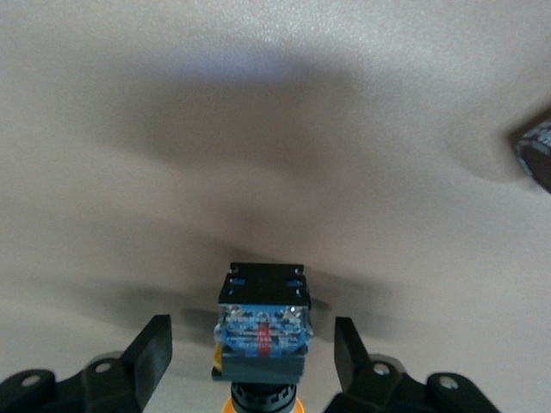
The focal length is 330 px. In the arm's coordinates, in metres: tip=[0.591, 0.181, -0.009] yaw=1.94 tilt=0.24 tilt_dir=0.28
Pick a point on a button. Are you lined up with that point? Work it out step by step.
Button: pixel (258, 331)
Where the gripper would land: (255, 329)
Gap right in the image ≈ 0.004 m
Gap up in the image ≈ 0.026 m
Image right, in the arm's axes = (cos(yaw), sin(yaw)) = (cos(1.94), sin(1.94)) = (-0.361, 0.933)
Image up, in the arm's axes = (-sin(yaw), cos(yaw)) = (-0.933, -0.361)
Move = gap right × image right + gap up × image up = 0.004 × (-0.361, 0.933) + 0.026 × (-0.933, -0.361) = (-0.026, -0.006) m
New position = tip + move = (0.591, 0.181) + (-0.026, -0.006) = (0.565, 0.175) m
Length of the move = √((-0.026)² + (-0.006)²) = 0.027 m
Lined up (within 0.02 m)? 0.027 ≥ 0.02, so no
